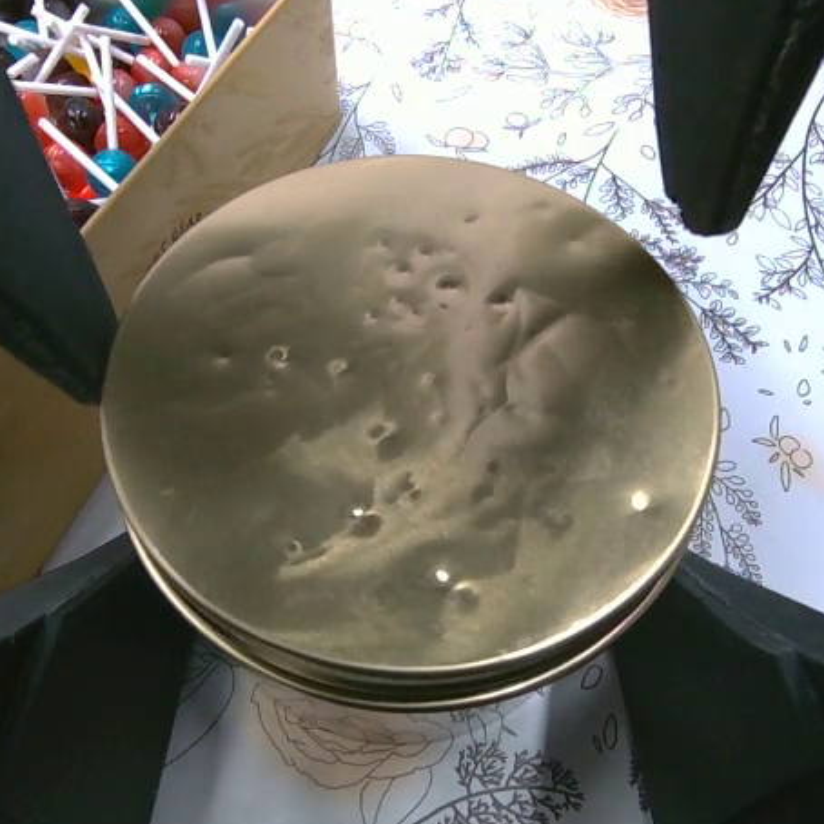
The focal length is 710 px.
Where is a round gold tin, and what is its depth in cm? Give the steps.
Pixel: (411, 403)
Endpoints: (118, 334), (691, 526)
Size in the image = √((691 - 118)² + (526 - 334)²) = 604 px
True size ≈ 7.6 cm
Depth = focal length · true size / size in the image = 710 · 7.6 / 604 = 8.9 cm
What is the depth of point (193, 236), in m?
0.10
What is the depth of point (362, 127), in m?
0.22
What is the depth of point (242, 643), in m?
0.08
